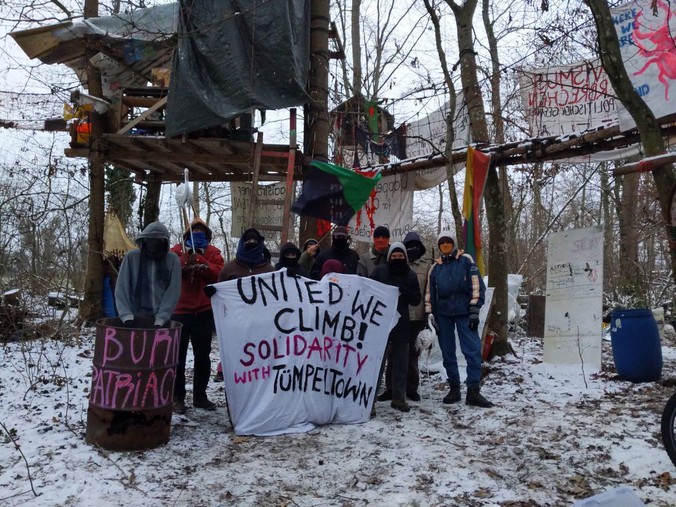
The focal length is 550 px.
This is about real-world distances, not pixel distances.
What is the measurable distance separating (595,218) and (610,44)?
804 inches

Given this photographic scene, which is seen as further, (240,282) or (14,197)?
(14,197)

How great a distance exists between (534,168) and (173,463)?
8.52 meters

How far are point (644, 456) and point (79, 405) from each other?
5.37 meters

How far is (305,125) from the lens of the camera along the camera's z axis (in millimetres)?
10500

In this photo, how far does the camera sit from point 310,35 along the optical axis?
10391mm

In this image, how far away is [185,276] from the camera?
565 centimetres

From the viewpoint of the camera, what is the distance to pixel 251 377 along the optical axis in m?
5.12

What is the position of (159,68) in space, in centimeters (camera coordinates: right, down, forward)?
(-357, -369, 1092)

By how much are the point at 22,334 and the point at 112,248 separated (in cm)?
469

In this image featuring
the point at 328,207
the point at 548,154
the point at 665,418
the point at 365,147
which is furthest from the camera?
the point at 365,147

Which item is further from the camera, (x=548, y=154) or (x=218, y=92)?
(x=218, y=92)

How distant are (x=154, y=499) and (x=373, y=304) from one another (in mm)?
2877

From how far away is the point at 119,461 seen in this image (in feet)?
13.8

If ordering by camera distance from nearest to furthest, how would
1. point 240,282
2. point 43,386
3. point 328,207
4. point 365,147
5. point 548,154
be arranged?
point 240,282
point 43,386
point 548,154
point 328,207
point 365,147

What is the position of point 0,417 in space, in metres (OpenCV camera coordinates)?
(-3.27, 1.59, 5.30)

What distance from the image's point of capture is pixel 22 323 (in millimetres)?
8797

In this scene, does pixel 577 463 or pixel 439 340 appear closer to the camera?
pixel 577 463

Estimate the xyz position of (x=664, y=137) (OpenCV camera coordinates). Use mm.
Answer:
(4054, -1438, 6801)

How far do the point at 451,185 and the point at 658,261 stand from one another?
636 inches

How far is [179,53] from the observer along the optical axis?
9164mm

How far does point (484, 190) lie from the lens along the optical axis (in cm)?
884

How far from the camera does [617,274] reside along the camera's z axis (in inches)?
634
